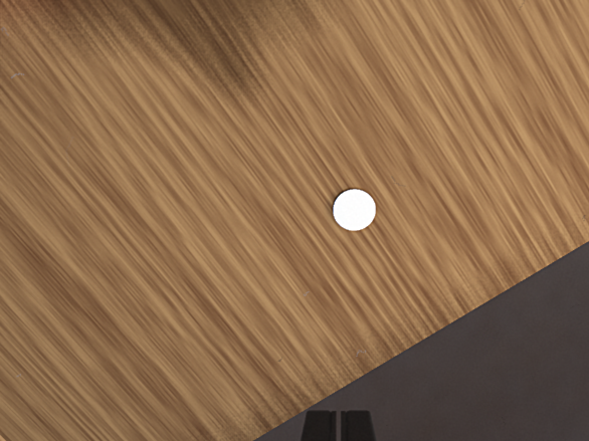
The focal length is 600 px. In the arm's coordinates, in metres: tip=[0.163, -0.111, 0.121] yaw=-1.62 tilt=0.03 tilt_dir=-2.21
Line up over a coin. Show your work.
Coin: at (354, 209)
Where the gripper would land: (327, 195)
Offset right in the image ~ 0.013 m
Offset up in the image ~ -0.006 m
Image right, in the arm's axes = (cos(yaw), sin(yaw)) = (cos(-1.62), sin(-1.62)) = (-0.049, -0.999)
Image up, in the arm's axes = (-sin(yaw), cos(yaw)) = (0.999, -0.049)
Move = offset right * image right + offset up * image up = 0.013 * (-0.049, -0.999) + (-0.006) * (0.999, -0.049) = (-0.007, -0.013) m
Target = tip + move = (0.163, -0.111) + (-0.007, -0.013) = (0.156, -0.124) m
Distance to move = sqrt((-0.007)**2 + (-0.013)**2) = 0.015 m
Lined up before moving (within 0.02 m)? 0.015 < 0.02, so yes
